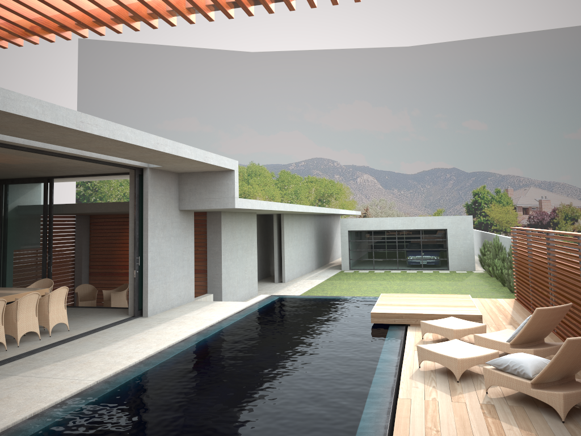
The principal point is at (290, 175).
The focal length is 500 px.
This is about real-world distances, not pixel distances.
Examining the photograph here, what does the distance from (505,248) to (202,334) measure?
622 inches

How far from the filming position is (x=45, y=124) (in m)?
6.24

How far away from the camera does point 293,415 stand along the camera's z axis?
17.1ft

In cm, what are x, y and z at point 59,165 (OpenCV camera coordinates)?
(-481, -22, 1045)

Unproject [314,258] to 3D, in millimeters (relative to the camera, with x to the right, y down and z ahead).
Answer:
(1288, 4491, 27433)

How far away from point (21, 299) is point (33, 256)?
4662mm

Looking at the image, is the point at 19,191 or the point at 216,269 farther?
the point at 216,269

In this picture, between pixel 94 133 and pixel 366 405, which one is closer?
pixel 366 405

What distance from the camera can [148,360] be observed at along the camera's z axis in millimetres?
7425

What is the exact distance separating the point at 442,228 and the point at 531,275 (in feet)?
52.3

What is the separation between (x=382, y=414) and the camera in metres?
5.20

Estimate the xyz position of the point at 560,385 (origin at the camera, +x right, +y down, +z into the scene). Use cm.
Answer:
(284, 221, 528)

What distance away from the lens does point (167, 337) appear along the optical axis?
890 cm

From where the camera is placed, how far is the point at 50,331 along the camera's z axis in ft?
29.7

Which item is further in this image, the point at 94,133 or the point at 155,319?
the point at 155,319

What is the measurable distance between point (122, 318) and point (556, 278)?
27.5ft

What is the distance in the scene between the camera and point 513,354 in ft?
18.6

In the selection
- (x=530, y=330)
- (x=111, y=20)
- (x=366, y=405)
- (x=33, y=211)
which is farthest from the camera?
(x=33, y=211)

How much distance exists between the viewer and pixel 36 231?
41.7 ft

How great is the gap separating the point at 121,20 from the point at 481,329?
737 centimetres

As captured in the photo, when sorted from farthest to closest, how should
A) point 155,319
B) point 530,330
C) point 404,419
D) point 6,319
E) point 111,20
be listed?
1. point 155,319
2. point 6,319
3. point 530,330
4. point 404,419
5. point 111,20

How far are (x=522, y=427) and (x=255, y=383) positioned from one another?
120 inches

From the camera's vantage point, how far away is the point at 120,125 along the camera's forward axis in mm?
7576
